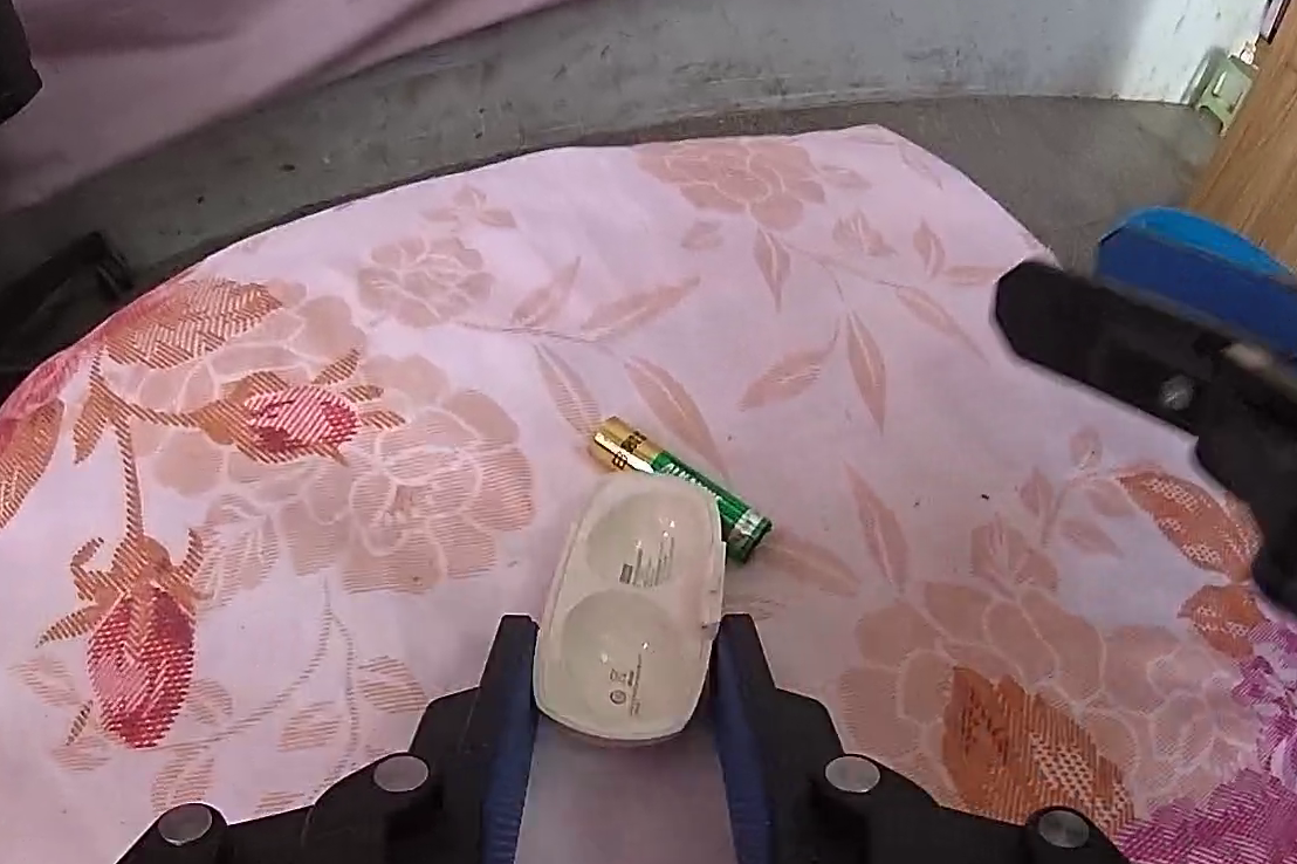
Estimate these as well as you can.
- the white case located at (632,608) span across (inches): 1.1
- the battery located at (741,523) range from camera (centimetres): 13.8
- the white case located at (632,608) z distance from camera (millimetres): 119
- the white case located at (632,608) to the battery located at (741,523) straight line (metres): 0.031
